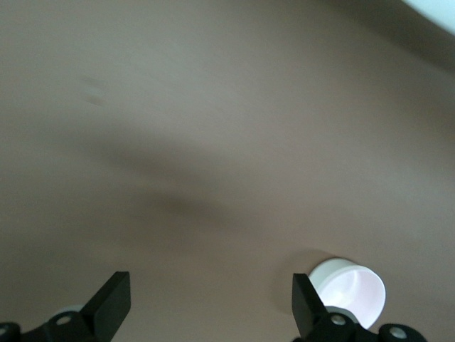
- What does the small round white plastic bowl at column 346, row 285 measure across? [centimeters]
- 7 cm
